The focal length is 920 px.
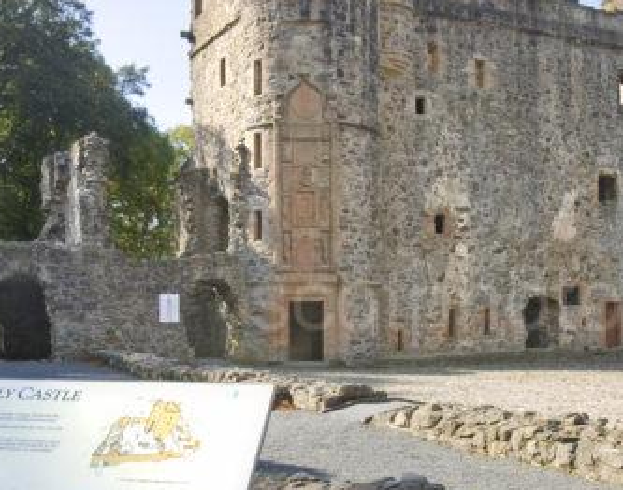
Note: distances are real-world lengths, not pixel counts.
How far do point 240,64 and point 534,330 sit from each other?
12.7 meters

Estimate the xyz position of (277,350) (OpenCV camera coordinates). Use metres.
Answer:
(-0.89, 2.95, 25.73)

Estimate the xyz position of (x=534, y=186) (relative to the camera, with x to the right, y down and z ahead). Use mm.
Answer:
(7329, -1944, 29730)

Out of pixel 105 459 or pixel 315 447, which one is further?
pixel 315 447

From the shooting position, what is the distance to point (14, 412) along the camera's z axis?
368 cm

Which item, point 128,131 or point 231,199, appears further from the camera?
point 128,131

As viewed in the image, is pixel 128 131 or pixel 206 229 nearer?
pixel 206 229

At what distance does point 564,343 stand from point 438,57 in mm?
10122

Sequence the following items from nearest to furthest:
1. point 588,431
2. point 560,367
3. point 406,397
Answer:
1. point 588,431
2. point 406,397
3. point 560,367

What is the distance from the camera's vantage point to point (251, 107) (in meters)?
26.9

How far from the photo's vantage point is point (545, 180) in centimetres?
2994

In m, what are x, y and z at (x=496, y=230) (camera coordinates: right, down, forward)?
(5.95, -0.45, 29.04)

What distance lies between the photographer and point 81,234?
2730 cm

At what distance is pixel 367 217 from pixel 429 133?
3848 millimetres

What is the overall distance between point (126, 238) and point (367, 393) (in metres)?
29.9

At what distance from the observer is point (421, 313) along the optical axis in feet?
91.0

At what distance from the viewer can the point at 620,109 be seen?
31588mm

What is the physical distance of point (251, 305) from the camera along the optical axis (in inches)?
1025

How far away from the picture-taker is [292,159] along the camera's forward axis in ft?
86.3

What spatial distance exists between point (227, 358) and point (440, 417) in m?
17.4

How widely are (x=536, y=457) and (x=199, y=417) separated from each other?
6.50m

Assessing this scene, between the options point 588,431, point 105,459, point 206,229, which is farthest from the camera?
point 206,229

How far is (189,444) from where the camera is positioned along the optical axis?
334 cm
